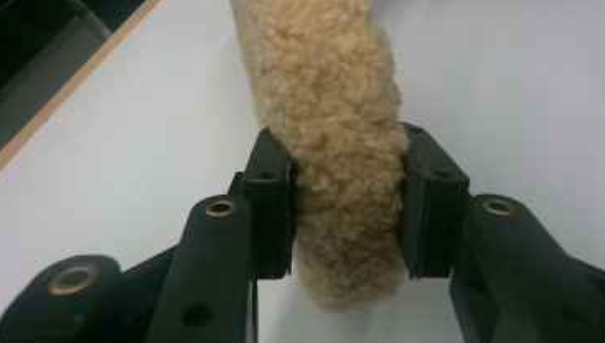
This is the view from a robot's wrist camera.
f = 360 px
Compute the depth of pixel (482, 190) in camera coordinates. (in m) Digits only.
0.165
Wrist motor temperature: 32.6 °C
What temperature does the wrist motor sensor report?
32.6 °C
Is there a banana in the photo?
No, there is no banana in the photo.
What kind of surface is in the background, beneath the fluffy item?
It is a flat white surface with a light brown edge.
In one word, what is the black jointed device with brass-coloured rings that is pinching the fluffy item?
Gripper
